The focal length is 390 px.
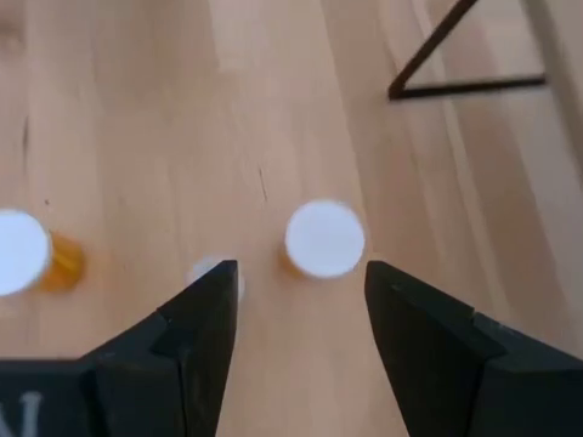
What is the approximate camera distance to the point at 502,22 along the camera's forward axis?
359mm

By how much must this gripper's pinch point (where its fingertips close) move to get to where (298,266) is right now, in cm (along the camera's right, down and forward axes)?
(-0.1, 0.7, 10.5)

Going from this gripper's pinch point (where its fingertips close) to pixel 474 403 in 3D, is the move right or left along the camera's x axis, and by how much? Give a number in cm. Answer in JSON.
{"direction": "right", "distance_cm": 2.4}

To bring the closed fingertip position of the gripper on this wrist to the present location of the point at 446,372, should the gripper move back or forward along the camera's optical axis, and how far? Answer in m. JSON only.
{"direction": "back", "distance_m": 0.039}

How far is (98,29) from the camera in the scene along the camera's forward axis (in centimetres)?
29.8

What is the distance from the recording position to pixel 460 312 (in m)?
0.077

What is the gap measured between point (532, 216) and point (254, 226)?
22.0 centimetres

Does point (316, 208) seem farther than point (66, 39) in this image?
No

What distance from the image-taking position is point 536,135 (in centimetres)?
33.7

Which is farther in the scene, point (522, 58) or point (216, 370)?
point (522, 58)

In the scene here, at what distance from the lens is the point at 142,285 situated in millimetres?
261

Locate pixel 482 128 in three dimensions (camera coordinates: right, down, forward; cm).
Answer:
(15.6, -7.4, 33.0)

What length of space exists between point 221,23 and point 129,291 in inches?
8.70

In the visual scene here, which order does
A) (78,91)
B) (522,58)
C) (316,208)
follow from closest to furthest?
(316,208) → (78,91) → (522,58)

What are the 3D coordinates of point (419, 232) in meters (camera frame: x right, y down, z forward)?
(0.096, 0.011, 0.301)

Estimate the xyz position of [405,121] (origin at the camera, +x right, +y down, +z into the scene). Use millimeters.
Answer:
(90, -77, 320)

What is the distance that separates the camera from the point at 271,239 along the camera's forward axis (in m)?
0.282

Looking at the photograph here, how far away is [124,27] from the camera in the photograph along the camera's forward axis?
301mm

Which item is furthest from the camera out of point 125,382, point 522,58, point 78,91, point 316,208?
point 522,58

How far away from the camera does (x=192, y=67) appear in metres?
0.302

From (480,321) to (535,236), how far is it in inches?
11.30

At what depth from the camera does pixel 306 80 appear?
31.4cm

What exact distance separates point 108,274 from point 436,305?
0.774 feet

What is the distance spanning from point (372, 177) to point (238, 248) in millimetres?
115

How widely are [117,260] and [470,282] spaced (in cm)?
25.5

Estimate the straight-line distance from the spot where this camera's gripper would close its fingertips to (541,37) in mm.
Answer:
160

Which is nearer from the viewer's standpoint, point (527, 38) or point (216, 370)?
point (216, 370)
